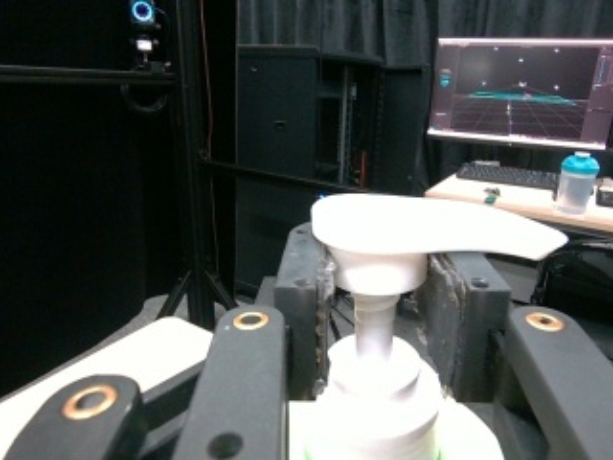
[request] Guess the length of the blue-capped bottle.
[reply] 0.157 m
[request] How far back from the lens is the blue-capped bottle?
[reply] 1.092 m
